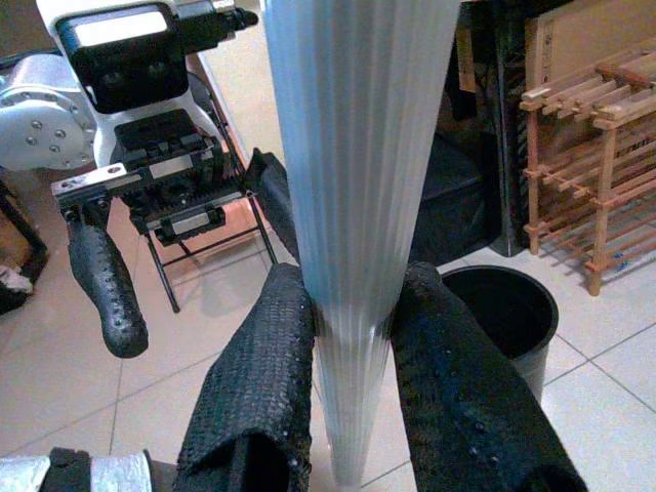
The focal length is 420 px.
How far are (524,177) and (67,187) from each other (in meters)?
1.099

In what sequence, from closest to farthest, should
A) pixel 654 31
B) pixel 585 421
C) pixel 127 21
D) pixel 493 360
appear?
pixel 493 360, pixel 127 21, pixel 585 421, pixel 654 31

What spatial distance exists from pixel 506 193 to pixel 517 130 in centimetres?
16.0

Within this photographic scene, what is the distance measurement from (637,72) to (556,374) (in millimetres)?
648

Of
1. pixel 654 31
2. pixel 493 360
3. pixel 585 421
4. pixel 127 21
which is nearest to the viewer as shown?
pixel 493 360

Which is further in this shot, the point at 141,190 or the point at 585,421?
the point at 585,421

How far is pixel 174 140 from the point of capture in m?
0.197

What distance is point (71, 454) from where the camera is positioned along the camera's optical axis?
31.7 cm

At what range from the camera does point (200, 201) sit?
0.215m

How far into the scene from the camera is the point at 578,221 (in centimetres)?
115.1

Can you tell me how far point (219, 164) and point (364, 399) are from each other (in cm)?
13.5

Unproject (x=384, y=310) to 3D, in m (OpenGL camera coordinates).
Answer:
(0.012, -0.015, -0.087)

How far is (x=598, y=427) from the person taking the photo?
2.622 ft

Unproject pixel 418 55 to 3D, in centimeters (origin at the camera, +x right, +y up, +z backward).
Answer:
(1.2, 2.5, -5.6)

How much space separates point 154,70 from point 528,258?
3.805 ft

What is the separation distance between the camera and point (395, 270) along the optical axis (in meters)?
0.075

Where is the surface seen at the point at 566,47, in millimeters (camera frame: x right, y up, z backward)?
(573, 461, -985)

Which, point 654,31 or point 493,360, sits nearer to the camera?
point 493,360

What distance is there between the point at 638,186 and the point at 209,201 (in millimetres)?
1003

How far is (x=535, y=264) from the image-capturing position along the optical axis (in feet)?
3.652

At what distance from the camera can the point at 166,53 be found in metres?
0.170

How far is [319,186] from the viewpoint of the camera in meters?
0.061
